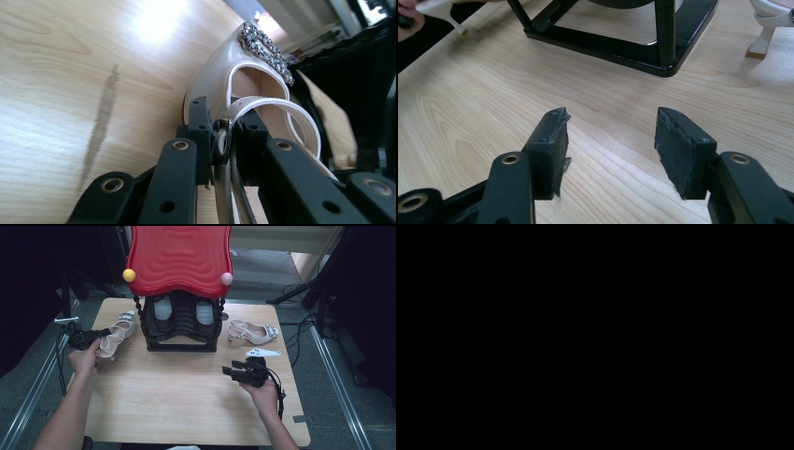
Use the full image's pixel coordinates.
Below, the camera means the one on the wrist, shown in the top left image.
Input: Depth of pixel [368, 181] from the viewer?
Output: around 6 cm
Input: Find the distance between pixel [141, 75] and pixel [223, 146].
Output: around 11 cm
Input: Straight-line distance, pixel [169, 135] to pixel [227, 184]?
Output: around 9 cm
